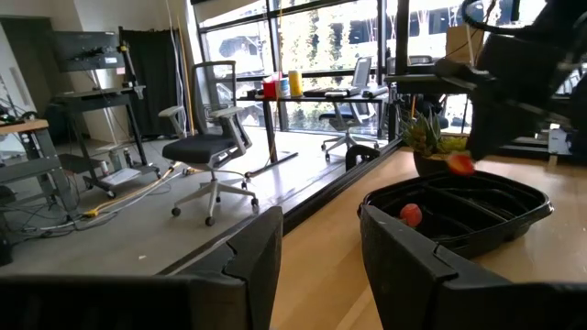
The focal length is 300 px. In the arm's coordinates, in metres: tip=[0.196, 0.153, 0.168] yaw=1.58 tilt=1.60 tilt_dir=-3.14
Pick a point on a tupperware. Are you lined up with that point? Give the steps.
Tupperware: pixel (478, 215)
Going straight down, the gripper lands: below the picture
Gap right in the picture ≈ 0.221 m
Gap up in the picture ≈ 0.255 m
Picture right, in the arm's axes = (cos(yaw), sin(yaw)) = (cos(1.58), sin(1.58)) = (-0.009, 1.000)
Picture up, in the arm's axes = (-sin(yaw), cos(yaw)) = (-1.000, -0.009)
Move = gap right × picture right + gap up × picture up = 0.221 × (-0.009, 1.000) + 0.255 × (-1.000, -0.009) = (-0.257, 0.219) m
New position = tip + move = (0.196, 0.153) + (-0.257, 0.219) = (-0.061, 0.372) m
Distance to move = √((-0.257)² + 0.219²) = 0.338 m
Lined up (within 0.02 m)? 0.338 ≥ 0.02, so no
